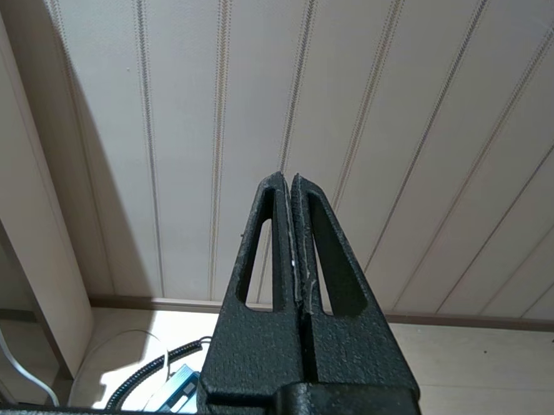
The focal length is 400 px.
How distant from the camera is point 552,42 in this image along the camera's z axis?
0.597m

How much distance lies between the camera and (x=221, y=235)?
2.877 feet

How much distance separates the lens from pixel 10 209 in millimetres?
577

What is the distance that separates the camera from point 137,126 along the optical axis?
2.270ft

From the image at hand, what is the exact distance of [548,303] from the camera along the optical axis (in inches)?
40.29

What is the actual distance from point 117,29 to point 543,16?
1.994ft

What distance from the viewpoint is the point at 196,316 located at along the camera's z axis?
3.370 feet

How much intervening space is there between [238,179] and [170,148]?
140mm

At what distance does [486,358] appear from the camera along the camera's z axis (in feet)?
3.424

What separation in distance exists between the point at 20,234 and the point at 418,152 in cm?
68.4

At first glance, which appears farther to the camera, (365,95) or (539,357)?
(539,357)

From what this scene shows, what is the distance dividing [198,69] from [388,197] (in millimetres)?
433

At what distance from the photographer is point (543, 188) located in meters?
0.778

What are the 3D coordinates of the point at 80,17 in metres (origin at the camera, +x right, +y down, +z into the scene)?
(-0.289, -0.281, 0.570)

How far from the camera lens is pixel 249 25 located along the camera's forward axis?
1.917 feet

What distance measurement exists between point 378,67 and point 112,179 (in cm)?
52.3

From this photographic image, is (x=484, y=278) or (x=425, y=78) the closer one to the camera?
(x=425, y=78)

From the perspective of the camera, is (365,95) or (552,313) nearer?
(365,95)

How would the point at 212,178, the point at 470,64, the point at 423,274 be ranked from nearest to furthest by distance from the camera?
the point at 470,64 → the point at 212,178 → the point at 423,274

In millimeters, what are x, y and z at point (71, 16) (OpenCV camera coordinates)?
(-303, -281, 568)

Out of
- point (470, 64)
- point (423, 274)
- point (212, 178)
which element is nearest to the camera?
point (470, 64)

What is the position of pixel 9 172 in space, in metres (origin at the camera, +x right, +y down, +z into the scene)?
(-0.399, -0.052, 0.573)

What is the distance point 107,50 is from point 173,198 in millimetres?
306
